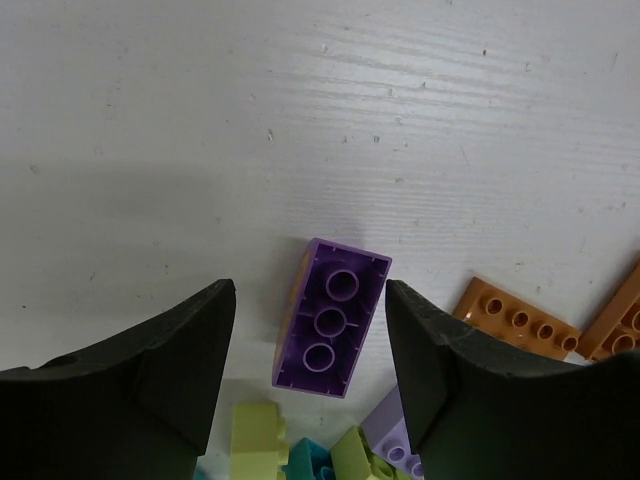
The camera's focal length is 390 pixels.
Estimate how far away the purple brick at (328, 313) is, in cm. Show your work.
True size ≈ 6.2 cm
Opposite edges: (304, 390), (350, 247)
Apparent size = √((350 − 304)² + (390 − 247)²) = 150 px
Depth = focal length × true size / apparent size = 390 × 6.2 / 150 = 16.1 cm
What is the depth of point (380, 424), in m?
0.185
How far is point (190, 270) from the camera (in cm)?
16.4
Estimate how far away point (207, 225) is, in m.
0.161
